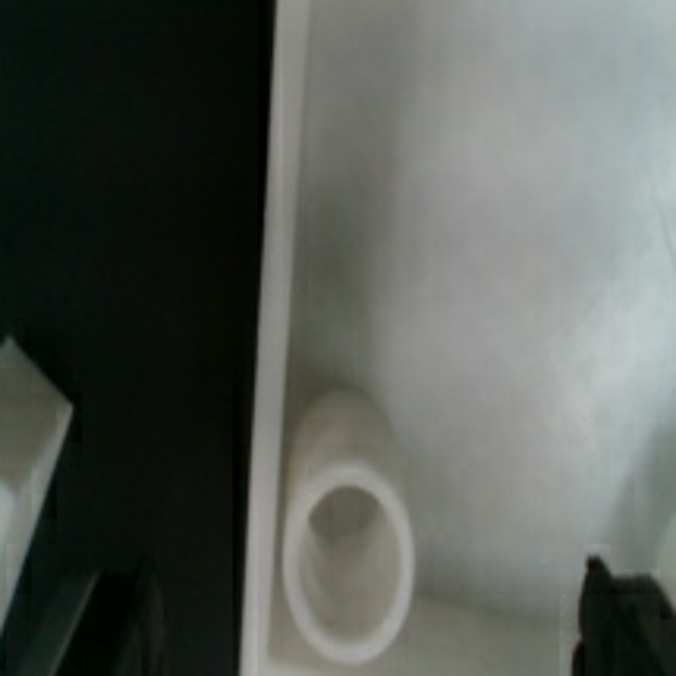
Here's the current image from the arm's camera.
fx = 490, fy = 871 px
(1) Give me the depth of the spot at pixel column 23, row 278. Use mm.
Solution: 141 millimetres.
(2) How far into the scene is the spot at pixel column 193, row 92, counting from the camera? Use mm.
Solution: 132 millimetres.
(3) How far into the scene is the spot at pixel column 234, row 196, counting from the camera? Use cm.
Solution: 13.8 centimetres.
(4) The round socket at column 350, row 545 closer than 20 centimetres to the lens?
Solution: Yes.
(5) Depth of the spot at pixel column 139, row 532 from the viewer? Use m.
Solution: 0.156 metres.
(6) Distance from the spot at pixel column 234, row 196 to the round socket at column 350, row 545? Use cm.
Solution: 6.8 centimetres.
